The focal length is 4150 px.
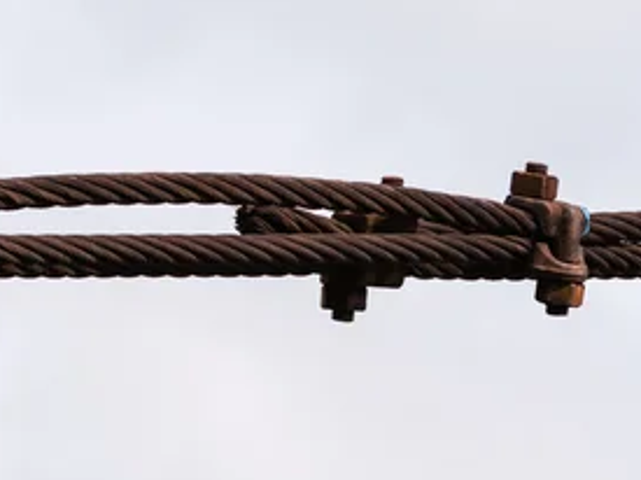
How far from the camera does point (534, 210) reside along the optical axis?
15.7 meters

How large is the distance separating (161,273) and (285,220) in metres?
0.55

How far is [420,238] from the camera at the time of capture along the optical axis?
1561cm

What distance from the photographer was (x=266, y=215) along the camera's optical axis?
15564 mm

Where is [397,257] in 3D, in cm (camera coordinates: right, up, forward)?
(29, -7, 1556)

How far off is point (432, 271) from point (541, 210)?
474mm

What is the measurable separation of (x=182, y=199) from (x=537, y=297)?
4.79ft

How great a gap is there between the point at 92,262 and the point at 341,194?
962 mm

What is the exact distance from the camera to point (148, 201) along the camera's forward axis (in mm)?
15228

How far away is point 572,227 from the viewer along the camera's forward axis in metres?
15.7

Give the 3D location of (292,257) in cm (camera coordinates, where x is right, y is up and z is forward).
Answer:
(-10, -6, 1541)

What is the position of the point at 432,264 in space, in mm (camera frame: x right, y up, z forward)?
(421, -92, 15651)

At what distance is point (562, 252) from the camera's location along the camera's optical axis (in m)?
15.7

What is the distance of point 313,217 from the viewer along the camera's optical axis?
15.7m

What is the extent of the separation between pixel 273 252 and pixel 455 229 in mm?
754

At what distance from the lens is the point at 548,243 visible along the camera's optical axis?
15.7 m

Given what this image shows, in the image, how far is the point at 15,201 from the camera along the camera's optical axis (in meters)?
15.1
